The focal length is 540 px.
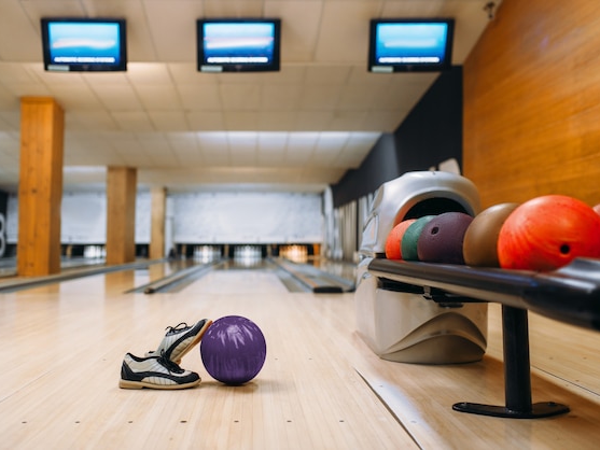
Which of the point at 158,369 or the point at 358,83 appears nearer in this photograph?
the point at 158,369

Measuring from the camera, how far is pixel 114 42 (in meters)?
4.34

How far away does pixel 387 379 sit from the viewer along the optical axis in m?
1.81

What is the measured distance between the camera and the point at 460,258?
157cm

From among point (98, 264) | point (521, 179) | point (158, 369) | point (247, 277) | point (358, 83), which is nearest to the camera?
point (158, 369)

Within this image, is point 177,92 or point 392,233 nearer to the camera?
point 392,233

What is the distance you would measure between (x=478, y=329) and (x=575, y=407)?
601 millimetres

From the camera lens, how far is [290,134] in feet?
27.4

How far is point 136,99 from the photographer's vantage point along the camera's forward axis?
625 cm

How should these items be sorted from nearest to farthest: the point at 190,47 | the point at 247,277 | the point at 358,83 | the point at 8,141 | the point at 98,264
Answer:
the point at 190,47 → the point at 358,83 → the point at 247,277 → the point at 8,141 → the point at 98,264

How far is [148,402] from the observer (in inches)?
60.6

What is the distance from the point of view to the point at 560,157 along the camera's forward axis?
337 cm

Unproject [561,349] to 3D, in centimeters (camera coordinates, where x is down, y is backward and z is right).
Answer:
(54, -233, 113)

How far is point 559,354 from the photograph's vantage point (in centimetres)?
222

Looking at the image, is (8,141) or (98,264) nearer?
(8,141)

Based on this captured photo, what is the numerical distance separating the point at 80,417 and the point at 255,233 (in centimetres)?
1493

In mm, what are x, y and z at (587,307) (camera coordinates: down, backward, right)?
(116, -757, 404)

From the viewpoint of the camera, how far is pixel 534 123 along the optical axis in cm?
369

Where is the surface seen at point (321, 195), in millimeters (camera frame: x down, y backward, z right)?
(-895, -16238, 650)

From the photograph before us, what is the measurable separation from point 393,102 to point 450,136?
1.21 m

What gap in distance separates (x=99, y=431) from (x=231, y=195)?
1511 cm

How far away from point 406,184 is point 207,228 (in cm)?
1439

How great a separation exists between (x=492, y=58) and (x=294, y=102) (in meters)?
2.50
